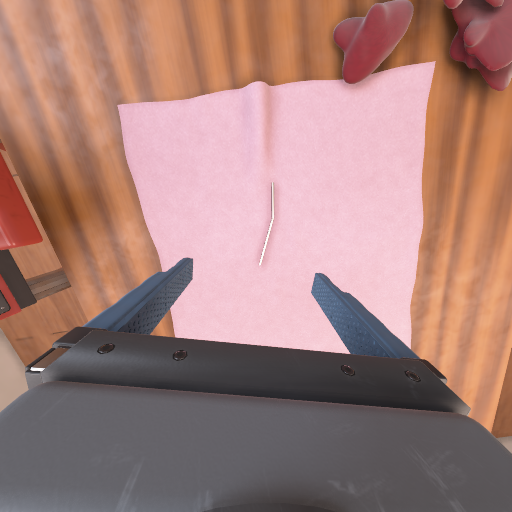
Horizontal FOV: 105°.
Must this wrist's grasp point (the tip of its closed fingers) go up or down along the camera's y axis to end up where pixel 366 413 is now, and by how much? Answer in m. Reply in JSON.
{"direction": "down", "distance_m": 0.022}

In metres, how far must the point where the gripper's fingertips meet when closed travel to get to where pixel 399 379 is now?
0.151

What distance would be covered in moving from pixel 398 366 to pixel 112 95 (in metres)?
0.547

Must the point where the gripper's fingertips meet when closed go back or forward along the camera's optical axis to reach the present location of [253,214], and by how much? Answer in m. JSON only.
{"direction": "forward", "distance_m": 0.213}

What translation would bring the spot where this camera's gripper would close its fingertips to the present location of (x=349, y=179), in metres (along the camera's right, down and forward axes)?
(0.197, -0.181, 0.196)

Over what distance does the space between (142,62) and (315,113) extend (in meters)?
0.326

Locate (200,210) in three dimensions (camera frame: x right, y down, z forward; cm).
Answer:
(-12.0, -9.8, 41.7)

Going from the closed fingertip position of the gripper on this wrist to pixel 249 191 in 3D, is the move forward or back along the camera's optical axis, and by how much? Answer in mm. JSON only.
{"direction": "forward", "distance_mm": 200}

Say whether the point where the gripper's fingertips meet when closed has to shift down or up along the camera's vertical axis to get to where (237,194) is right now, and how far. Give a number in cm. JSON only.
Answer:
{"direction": "up", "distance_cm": 15.1}

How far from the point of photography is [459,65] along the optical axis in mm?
354

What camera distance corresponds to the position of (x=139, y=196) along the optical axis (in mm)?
405

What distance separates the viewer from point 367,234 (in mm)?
436

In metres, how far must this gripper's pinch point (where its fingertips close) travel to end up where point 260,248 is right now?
0.238

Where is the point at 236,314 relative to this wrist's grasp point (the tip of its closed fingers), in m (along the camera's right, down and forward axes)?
(-0.047, 0.126, 0.281)

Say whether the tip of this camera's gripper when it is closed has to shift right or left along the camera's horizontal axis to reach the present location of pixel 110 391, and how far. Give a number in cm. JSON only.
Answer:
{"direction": "left", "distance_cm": 3.6}

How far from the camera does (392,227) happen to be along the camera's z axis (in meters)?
0.433

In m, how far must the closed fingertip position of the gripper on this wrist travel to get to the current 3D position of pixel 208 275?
0.276

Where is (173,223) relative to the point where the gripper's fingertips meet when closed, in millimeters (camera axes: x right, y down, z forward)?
(-179, -93, 216)

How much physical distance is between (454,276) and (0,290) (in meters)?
1.006

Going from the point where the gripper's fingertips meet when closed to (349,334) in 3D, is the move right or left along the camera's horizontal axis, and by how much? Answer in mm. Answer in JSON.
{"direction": "right", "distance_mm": 65}
